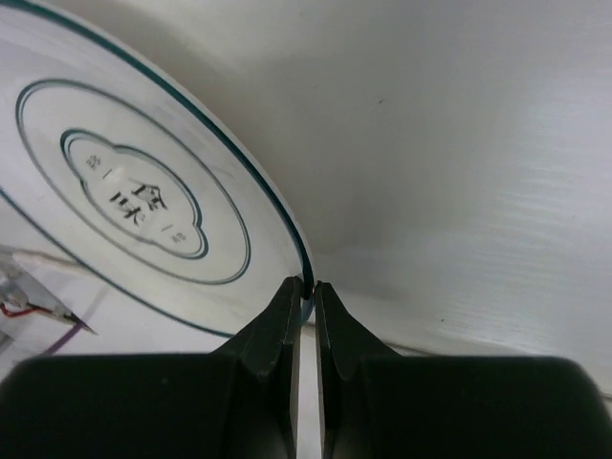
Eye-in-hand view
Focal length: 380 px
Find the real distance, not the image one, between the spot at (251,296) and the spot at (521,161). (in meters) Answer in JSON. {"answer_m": 0.144}
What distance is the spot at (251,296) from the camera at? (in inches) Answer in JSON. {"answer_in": 7.9}
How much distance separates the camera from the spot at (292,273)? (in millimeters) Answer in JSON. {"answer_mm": 168}
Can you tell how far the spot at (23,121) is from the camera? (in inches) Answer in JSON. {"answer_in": 6.4}
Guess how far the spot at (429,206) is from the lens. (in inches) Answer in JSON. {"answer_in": 4.7}
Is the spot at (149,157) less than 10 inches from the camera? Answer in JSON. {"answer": true}
